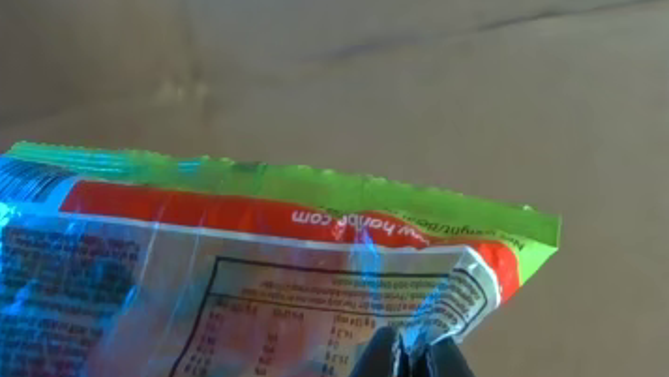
Tell me how far into the scene the spot at pixel [653, 188] sits, measured from the camera. roughly 21.1 centimetres
What distance separates the spot at pixel [283, 2] from the camera? roughly 20.7 centimetres
Are the camera and the spot at pixel [15, 21] separated by more than 12 centimetres? Yes or no? yes
Tell me the distance from the camera to the spot at pixel [4, 111]. roughly 26.1 centimetres
Give me the depth of the spot at pixel [619, 105]. roughly 19.7 centimetres
